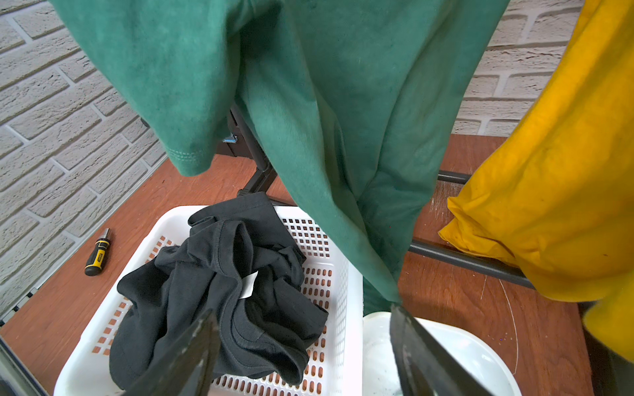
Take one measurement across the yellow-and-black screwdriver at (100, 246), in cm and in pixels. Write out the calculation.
Actual size ≈ 10.6 cm
Edges: (91, 275), (106, 229)
Size in pixels = √((106 − 91)² + (275 − 229)²) = 48 px
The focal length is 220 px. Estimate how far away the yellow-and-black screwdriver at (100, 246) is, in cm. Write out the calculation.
Depth = focal length × actual size / size in pixels = 220 × 10.6 / 48 = 48.6 cm
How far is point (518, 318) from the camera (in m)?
0.296
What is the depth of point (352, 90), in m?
0.191
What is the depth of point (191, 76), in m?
0.117
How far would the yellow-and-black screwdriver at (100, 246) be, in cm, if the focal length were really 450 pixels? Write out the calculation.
Depth = focal length × actual size / size in pixels = 450 × 10.6 / 48 = 99.4 cm
